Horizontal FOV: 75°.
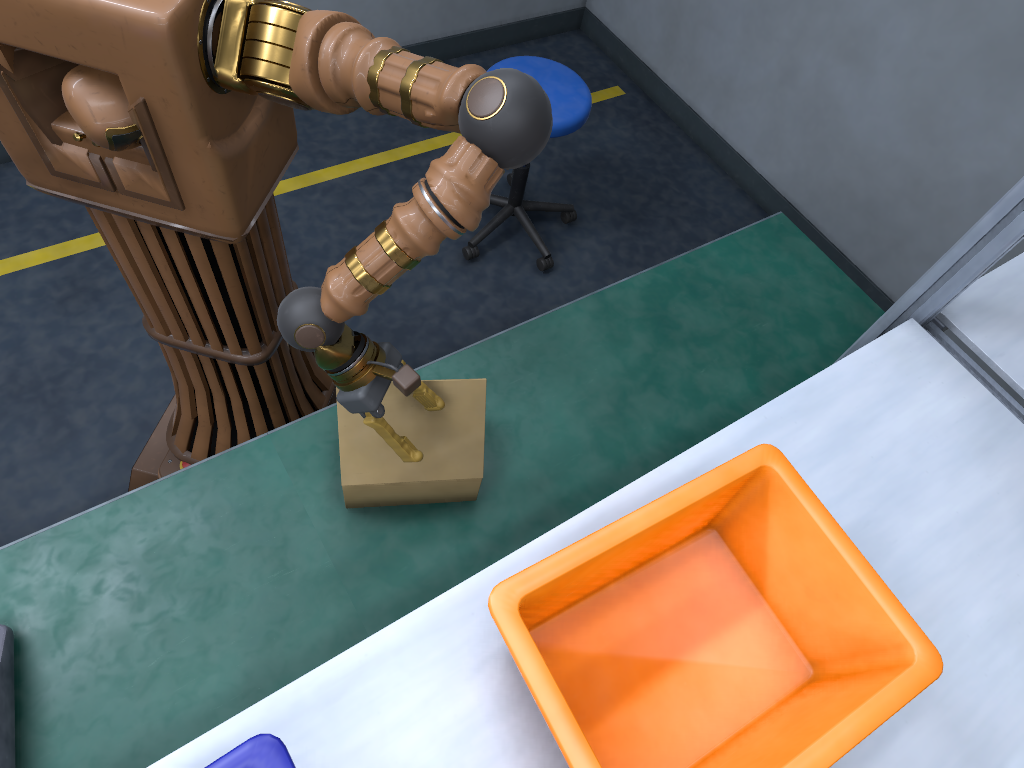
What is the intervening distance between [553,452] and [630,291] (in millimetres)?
402

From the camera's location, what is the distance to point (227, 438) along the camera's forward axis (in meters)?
1.530

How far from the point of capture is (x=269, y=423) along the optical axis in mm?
1528

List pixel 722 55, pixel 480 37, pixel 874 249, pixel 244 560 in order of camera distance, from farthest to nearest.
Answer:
pixel 480 37 > pixel 722 55 > pixel 874 249 > pixel 244 560

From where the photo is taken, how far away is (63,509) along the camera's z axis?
167.2cm

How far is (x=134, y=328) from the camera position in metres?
1.968

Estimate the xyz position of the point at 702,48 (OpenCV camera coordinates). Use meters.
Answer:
(0.747, -1.316, 2.622)

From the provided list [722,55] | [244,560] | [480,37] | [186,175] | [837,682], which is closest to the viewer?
[837,682]

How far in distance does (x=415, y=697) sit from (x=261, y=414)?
3.386 feet

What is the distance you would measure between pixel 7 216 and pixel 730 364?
2.230m

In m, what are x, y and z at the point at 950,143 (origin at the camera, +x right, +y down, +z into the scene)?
(1.315, -0.721, 2.004)

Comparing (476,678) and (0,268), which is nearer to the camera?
(476,678)

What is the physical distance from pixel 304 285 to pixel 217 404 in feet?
2.522

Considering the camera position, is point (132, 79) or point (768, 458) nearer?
point (768, 458)

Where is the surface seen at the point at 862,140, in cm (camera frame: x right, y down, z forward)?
(116.8, -81.2, 222.8)

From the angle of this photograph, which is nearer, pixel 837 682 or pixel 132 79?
pixel 837 682

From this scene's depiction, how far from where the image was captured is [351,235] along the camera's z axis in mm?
2279

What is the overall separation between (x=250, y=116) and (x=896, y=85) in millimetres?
2007

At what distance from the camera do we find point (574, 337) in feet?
4.090

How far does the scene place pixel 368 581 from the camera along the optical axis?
96.1 centimetres

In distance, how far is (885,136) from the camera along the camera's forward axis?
215.8 cm

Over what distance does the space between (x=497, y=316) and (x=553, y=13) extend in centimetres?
167.2

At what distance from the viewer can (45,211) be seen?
2.140 m
